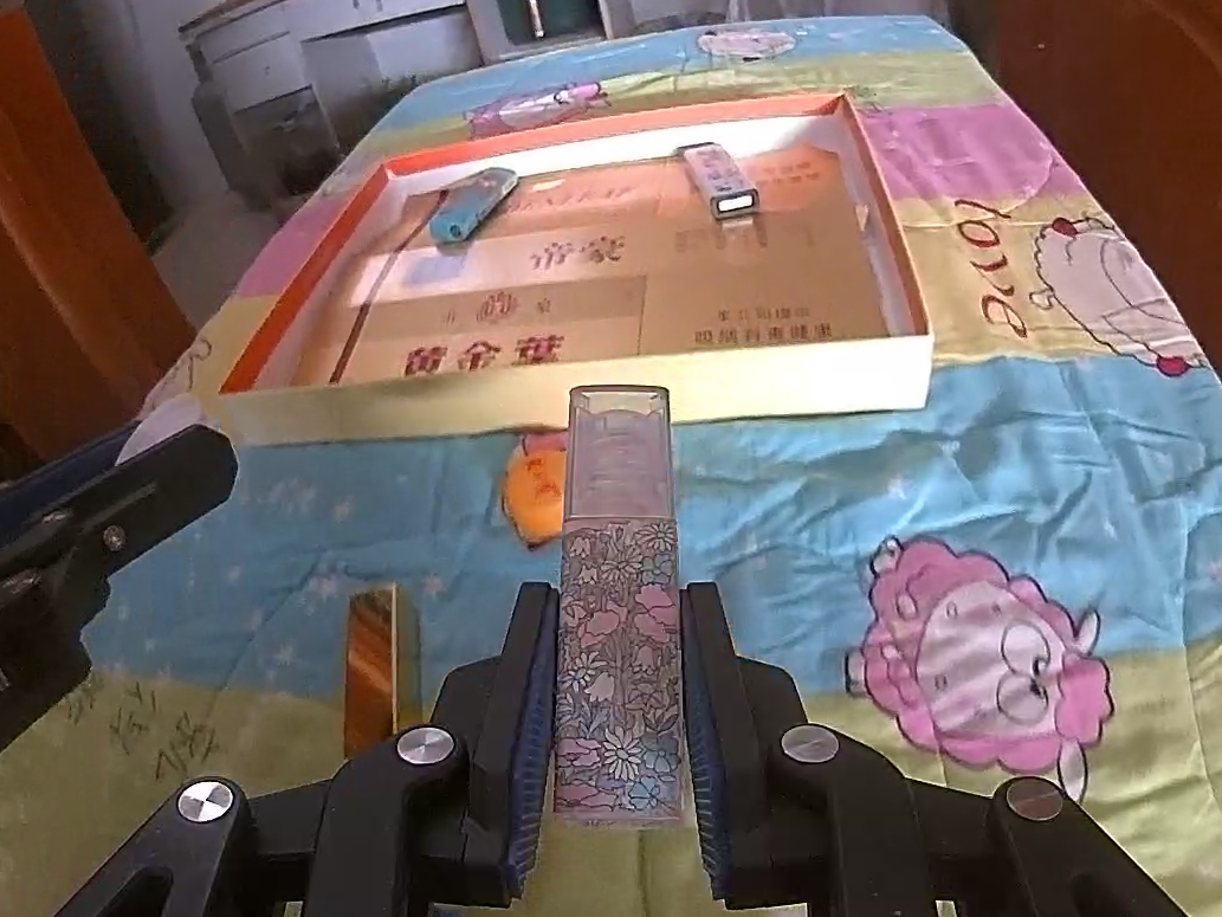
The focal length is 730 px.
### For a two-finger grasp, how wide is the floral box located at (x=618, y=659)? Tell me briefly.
2 cm, roughly.

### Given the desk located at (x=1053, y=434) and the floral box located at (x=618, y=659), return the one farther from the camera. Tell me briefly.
It would be the desk.

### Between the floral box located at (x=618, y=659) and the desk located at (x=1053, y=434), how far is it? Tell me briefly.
It's about 20 cm.

